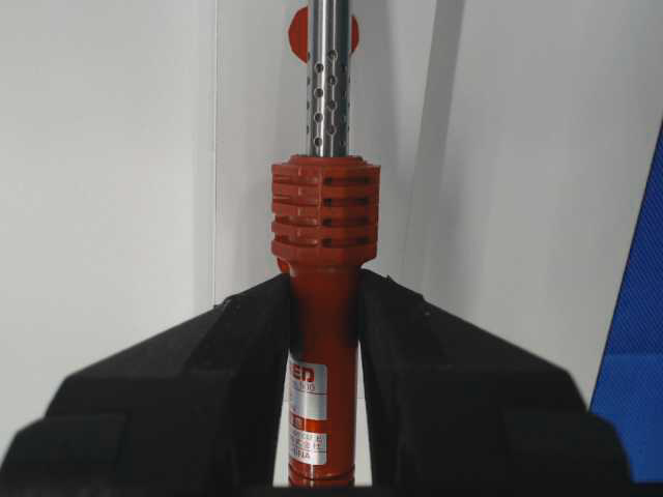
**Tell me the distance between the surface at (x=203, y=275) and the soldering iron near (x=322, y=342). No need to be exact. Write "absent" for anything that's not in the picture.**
3 inches

